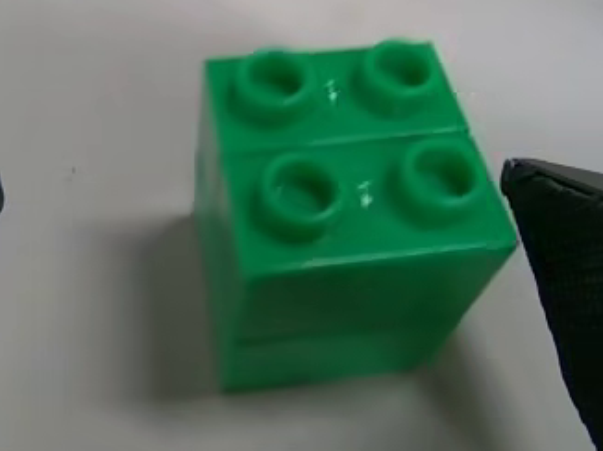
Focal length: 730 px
Camera-to-surface at (202, 357) range? (Unit: centimetres) Answer in a sentence.
Answer: I'd estimate 10.5 centimetres.
From this vantage point, how far off is the surface at (578, 211)? (Unit: centimetres) Tell me briefly.
Answer: Roughly 9.0 centimetres.
What's the distance from my viewpoint to the surface at (422, 302)? (Unit: centimetres) Tell me briefly.
Answer: Somewhere near 9.4 centimetres.
